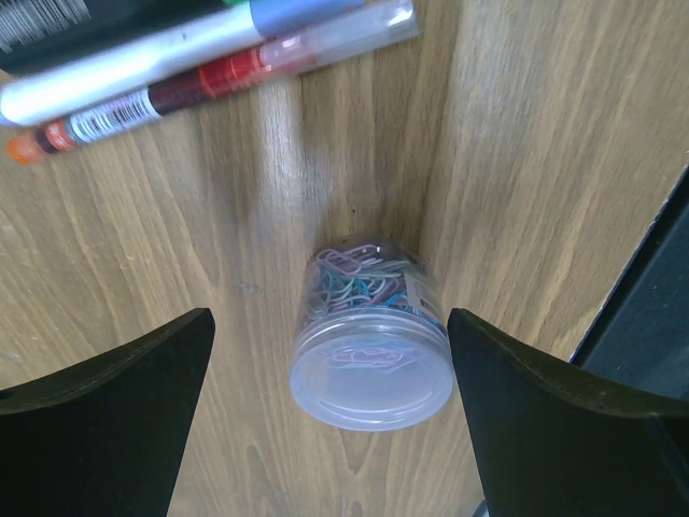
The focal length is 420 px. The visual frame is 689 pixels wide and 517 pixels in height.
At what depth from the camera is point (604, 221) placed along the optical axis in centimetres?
16.6

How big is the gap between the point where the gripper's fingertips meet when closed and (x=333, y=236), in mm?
39

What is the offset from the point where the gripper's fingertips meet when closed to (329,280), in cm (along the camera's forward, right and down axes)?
(0.7, 0.0, -1.2)

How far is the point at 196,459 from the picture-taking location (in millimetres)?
302

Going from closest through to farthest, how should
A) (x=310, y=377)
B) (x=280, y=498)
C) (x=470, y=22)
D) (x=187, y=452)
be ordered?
1. (x=470, y=22)
2. (x=310, y=377)
3. (x=187, y=452)
4. (x=280, y=498)

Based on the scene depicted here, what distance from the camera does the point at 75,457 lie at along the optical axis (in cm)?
7.5

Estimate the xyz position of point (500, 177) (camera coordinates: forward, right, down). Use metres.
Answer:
(0.155, 0.056, -0.032)

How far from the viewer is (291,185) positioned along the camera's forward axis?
15.9 centimetres

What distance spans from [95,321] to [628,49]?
0.25 metres

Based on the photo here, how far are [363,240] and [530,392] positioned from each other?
9.8cm

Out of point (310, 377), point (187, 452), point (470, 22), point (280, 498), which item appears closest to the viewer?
point (470, 22)

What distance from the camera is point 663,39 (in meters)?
0.12

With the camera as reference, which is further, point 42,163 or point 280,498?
point 280,498

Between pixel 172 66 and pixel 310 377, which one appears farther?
pixel 310 377

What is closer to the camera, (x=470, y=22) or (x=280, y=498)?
(x=470, y=22)

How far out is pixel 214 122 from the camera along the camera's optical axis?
14.4 cm

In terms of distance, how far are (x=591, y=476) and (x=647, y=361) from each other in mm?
198

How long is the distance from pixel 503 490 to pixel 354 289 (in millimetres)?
74

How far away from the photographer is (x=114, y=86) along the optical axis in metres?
0.13

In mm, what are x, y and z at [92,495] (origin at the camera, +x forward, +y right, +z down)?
(80, -49, 44)

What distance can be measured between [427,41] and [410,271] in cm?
7.7

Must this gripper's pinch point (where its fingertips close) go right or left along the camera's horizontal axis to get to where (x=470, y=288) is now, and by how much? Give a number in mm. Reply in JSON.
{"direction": "right", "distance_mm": 62}

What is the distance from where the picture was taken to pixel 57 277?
7.57 inches

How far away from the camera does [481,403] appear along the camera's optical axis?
0.12 metres

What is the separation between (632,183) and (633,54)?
48 mm

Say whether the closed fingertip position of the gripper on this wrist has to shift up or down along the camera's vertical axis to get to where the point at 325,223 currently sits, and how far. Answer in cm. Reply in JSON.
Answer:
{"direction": "up", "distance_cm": 3.5}

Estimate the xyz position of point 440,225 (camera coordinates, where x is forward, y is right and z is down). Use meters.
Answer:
(0.170, 0.038, -0.015)
